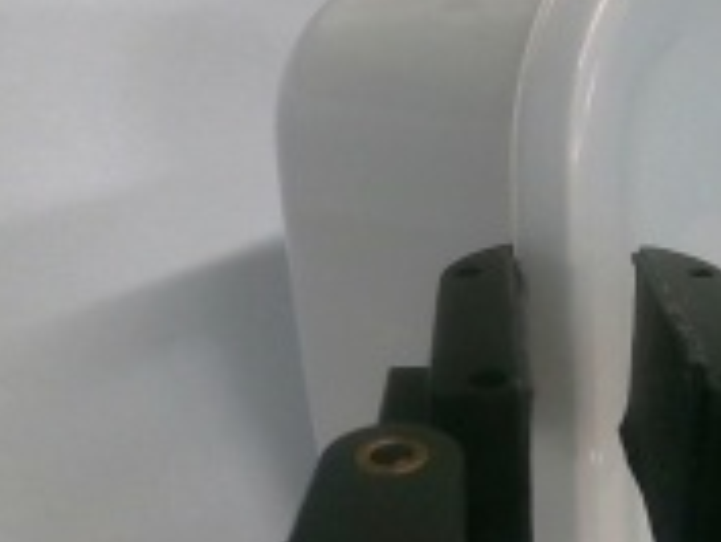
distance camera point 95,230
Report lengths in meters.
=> 0.175 m
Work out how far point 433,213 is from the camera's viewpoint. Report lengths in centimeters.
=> 13.4 cm
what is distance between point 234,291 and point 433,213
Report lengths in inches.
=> 2.5 in
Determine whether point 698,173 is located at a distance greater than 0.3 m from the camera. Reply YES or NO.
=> NO
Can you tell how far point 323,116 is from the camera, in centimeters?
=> 15.6 cm
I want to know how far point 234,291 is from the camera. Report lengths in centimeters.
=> 18.5 cm
